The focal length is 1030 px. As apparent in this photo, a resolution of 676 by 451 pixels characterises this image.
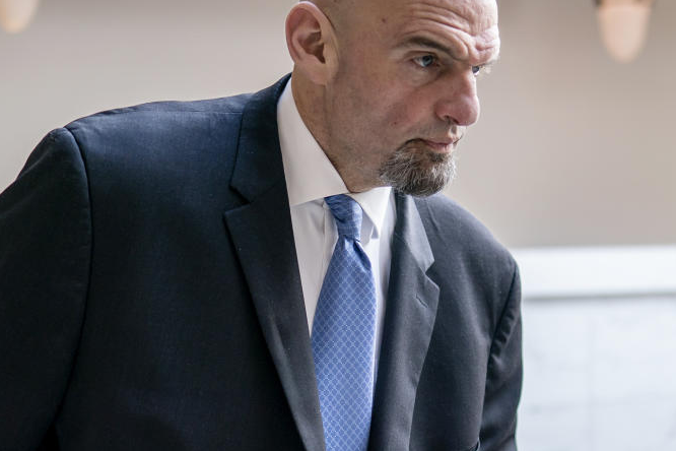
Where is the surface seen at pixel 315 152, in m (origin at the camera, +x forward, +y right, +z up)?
(1.46, -0.03, 0.10)

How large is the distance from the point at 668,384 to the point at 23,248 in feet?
16.9

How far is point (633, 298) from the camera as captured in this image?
5755 millimetres

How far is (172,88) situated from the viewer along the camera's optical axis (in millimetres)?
9096

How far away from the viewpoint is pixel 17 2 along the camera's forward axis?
7100 mm

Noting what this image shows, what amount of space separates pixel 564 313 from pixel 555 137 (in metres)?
4.95

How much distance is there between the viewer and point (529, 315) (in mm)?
5561

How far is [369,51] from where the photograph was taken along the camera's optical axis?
1.34 meters

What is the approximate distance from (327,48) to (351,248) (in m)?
0.29

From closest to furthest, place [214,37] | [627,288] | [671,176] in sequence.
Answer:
[627,288] < [214,37] < [671,176]

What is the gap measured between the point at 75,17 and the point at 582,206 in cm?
525

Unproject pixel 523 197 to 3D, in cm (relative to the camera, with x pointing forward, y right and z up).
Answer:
(1019, 185, 28)

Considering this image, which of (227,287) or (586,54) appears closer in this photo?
(227,287)

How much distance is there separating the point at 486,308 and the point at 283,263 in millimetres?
406

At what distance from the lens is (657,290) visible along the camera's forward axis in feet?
18.9

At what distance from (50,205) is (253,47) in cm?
819

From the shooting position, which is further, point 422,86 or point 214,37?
point 214,37

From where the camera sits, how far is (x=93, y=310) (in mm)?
1299

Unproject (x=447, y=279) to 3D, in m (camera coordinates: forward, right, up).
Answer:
(1.58, 0.17, -0.08)

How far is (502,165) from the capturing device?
10.1 meters

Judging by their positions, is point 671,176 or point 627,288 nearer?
point 627,288

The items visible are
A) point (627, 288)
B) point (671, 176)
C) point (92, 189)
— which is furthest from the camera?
point (671, 176)

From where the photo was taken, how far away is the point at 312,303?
148 centimetres
